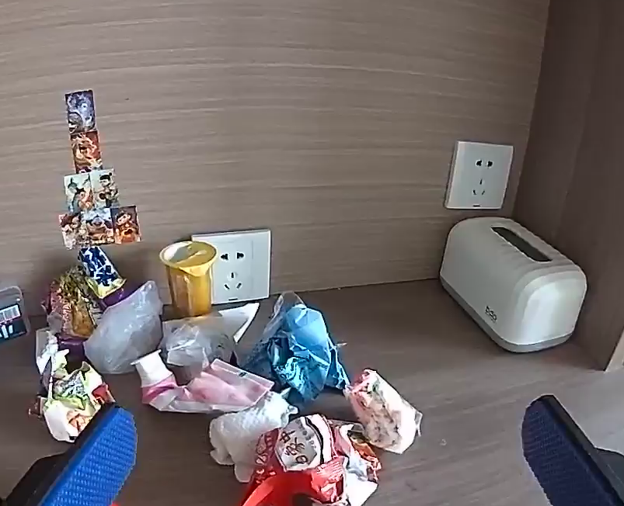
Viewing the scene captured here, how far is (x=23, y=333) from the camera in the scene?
441mm

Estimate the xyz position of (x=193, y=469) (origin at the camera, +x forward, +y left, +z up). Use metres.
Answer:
(0.326, 0.091, -0.162)

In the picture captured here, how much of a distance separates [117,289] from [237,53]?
25.9 centimetres

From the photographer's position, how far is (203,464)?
0.331 m

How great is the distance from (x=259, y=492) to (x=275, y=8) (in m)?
0.409

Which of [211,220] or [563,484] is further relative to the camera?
[211,220]

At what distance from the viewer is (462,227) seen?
0.552 m

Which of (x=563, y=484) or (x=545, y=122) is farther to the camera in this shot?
(x=545, y=122)

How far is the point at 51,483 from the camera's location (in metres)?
0.073

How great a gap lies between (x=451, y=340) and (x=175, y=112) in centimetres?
36.9

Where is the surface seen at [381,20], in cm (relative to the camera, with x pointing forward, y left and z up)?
(44.4, -6.9, 23.9)

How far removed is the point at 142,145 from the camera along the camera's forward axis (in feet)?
1.441

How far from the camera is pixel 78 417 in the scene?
30.4cm

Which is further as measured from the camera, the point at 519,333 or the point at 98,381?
the point at 519,333

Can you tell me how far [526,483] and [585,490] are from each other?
31.3 cm

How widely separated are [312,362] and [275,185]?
8.10 inches

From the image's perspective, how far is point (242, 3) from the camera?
0.402 m

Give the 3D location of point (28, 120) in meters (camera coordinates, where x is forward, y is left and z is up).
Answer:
(0.392, 0.275, 0.131)

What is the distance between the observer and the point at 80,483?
80 mm

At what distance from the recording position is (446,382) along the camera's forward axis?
16.97 inches

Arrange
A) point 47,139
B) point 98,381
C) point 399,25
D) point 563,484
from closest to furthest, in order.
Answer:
point 563,484 → point 98,381 → point 47,139 → point 399,25

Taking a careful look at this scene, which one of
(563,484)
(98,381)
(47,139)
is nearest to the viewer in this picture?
(563,484)

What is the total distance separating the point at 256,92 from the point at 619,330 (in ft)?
1.476
